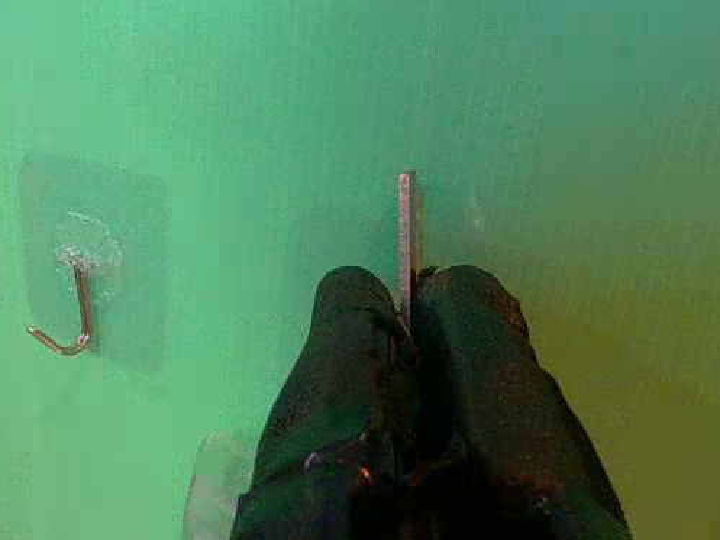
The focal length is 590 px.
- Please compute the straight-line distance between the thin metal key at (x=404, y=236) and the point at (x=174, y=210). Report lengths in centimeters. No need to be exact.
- The distance is about 6 centimeters.
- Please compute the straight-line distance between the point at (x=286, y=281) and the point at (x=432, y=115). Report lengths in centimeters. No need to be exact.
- The distance is about 5 centimeters.
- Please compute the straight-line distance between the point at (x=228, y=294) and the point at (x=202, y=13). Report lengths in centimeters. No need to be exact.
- The distance is about 6 centimeters.
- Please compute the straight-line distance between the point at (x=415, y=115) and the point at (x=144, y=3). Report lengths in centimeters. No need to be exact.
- The distance is about 7 centimeters.
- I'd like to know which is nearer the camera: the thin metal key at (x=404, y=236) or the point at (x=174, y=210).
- The thin metal key at (x=404, y=236) is nearer.
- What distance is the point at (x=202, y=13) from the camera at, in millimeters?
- It's about 120 millimeters away.
